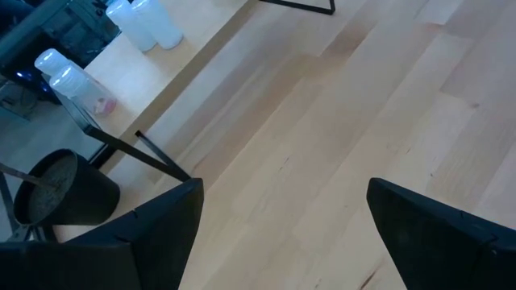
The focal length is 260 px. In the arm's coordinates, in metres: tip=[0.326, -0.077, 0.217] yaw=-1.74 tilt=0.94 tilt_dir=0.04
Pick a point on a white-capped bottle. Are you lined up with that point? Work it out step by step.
White-capped bottle: pixel (155, 19)
Going straight down, the gripper lands at: (326, 268)
Error right in the image ≈ -0.156 m
Error up in the image ≈ 0.260 m
Image right, in the arm's axes = (cos(yaw), sin(yaw)) = (cos(-1.74), sin(-1.74)) = (-0.168, -0.986)
Image up, in the arm's axes = (-sin(yaw), cos(yaw)) = (0.986, -0.168)
Move = error right × image right + error up × image up = -0.156 × (-0.168, -0.986) + 0.260 × (0.986, -0.168) = (0.283, 0.110) m
Target = tip + move = (0.326, -0.077) + (0.283, 0.110) = (0.609, 0.033) m
Distance to move = √(0.283² + 0.110²) = 0.304 m
Lined up (within 0.02 m)? 0.304 ≥ 0.02, so no
